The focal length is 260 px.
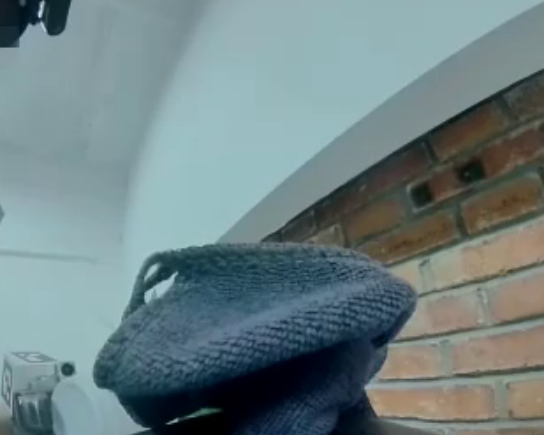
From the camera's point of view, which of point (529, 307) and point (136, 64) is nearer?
point (529, 307)

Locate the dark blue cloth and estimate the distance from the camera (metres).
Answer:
(259,386), 0.067 metres

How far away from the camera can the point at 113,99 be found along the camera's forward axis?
2043 mm

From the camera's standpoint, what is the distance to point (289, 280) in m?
0.076

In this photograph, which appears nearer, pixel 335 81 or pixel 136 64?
pixel 335 81

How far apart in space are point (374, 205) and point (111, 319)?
2.318m

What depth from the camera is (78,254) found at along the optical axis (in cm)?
208.7

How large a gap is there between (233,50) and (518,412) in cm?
101.4

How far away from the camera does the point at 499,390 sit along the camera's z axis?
0.708 ft

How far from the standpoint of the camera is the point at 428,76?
263mm

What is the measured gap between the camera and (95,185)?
2507 millimetres

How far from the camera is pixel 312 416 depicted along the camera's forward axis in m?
0.060

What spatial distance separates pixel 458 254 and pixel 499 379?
0.567 ft

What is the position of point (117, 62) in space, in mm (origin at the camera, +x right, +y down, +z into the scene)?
(-1118, -1193, 1786)

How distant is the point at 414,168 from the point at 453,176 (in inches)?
2.61

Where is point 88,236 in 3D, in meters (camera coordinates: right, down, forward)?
(-1.687, 0.104, 2.214)

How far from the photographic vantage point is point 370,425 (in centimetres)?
6.4

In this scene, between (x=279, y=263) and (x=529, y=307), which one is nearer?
(x=279, y=263)
